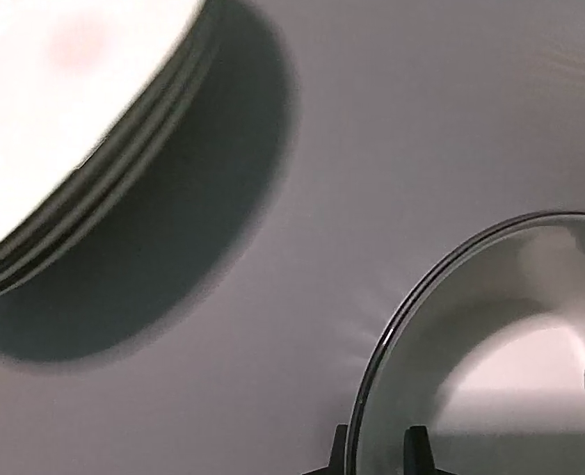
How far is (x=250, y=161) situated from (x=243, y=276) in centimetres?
4.5

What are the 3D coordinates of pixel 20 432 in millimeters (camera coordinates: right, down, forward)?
(-125, 74, 147)

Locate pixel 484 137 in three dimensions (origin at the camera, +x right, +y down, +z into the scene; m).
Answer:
(0.079, -0.046, 0.169)

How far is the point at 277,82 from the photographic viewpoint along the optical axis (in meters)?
0.178

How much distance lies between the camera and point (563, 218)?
0.105 m

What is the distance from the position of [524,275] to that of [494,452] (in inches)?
2.64

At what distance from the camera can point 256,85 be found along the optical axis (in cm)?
17.8

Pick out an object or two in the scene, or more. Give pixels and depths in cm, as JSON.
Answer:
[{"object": "single white plate", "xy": [554, 388], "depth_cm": 13.1}, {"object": "round grey counter", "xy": [380, 103], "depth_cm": 17.4}]

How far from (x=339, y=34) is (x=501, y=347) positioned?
15.3 centimetres

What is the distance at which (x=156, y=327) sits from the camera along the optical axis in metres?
0.155

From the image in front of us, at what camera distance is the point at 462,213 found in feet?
0.527

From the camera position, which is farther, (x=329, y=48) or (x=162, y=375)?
(x=329, y=48)

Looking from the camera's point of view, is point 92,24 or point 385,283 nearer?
point 385,283

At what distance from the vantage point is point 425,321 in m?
0.139

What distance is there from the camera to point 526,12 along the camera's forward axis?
0.189 meters

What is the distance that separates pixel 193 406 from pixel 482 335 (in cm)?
10.9

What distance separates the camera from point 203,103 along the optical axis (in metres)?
0.177
